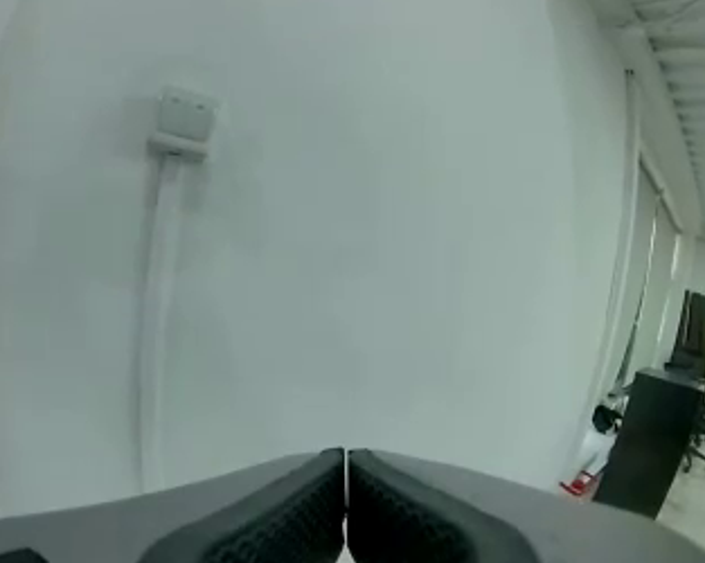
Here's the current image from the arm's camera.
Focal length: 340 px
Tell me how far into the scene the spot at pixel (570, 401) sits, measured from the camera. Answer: around 54.6 inches
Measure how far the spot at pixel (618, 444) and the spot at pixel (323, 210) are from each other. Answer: around 84.4 inches
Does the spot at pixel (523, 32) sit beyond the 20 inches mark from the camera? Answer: yes
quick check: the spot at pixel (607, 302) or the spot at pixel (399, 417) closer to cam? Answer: the spot at pixel (399, 417)
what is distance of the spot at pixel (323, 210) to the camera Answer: around 22.4 inches
